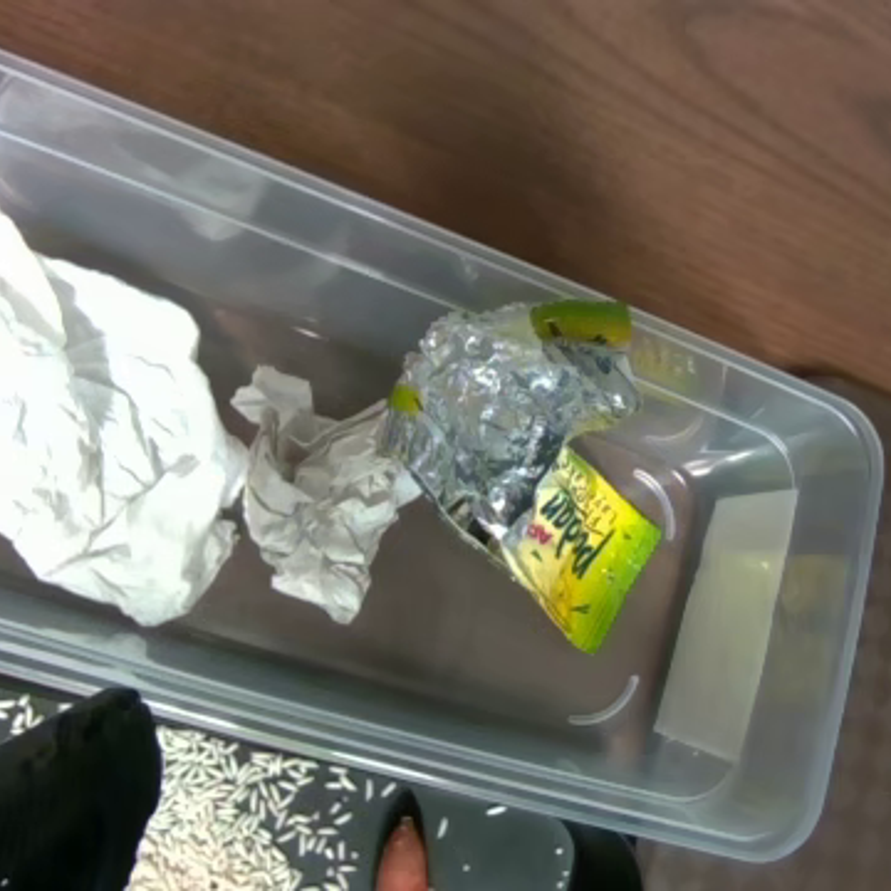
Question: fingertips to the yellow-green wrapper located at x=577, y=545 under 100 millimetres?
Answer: No.

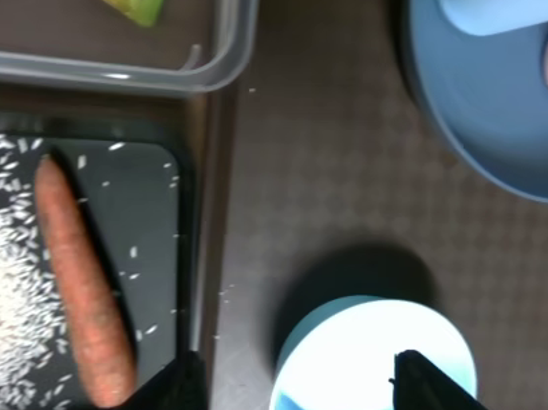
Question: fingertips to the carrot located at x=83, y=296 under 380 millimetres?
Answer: Yes.

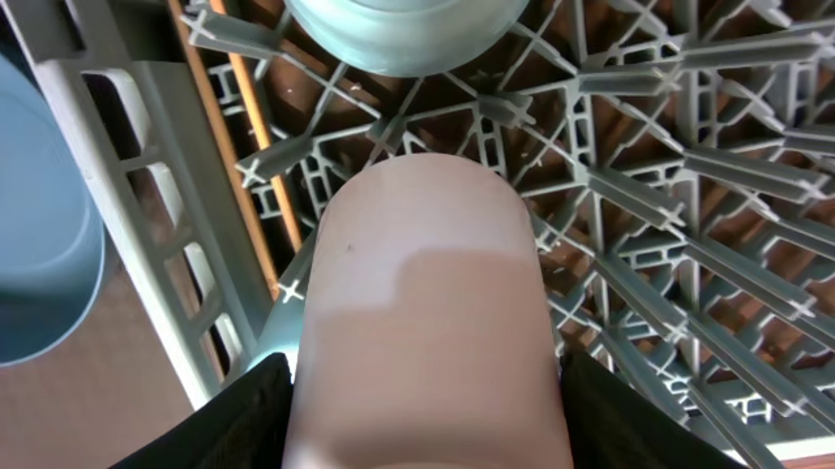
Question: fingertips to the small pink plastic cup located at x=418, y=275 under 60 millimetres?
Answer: Yes.

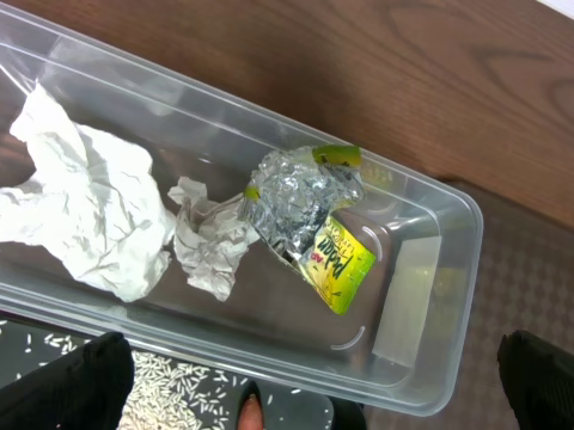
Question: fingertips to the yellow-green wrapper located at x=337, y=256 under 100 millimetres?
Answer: No.

